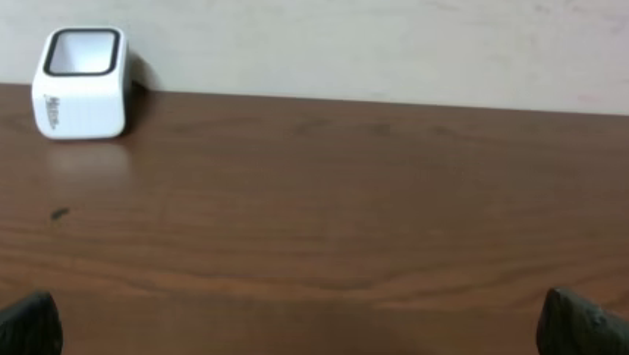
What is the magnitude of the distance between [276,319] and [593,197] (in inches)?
13.05

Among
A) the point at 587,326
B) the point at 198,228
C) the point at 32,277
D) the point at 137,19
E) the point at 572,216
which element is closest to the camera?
the point at 587,326

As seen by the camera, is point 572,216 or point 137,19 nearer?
point 572,216

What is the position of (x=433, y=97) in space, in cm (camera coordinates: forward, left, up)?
(59.6, -14.7, 10.0)

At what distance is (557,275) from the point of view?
365mm

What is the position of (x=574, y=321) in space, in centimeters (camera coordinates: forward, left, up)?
(8.7, -4.6, -2.6)

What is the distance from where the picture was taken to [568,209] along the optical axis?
440mm

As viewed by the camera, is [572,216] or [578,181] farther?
[578,181]

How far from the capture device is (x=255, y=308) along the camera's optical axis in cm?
31.6

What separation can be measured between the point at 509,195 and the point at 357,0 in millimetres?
266

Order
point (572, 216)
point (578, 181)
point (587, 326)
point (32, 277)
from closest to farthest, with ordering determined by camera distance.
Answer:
point (587, 326), point (32, 277), point (572, 216), point (578, 181)

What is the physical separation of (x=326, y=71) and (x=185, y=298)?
34.8cm

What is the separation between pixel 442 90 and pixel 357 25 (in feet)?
0.442

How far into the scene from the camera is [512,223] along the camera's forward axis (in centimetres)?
41.4

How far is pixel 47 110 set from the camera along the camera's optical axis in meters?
0.448

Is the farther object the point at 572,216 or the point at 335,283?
the point at 572,216

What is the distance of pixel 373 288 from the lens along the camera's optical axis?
0.340 meters

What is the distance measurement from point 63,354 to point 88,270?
69mm

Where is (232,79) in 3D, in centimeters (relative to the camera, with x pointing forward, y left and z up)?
(58.2, 10.2, 12.1)

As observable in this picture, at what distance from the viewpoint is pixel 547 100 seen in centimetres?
59.9

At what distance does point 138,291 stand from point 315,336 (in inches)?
4.86

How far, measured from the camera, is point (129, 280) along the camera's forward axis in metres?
0.326

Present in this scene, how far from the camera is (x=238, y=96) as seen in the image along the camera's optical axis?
0.594m
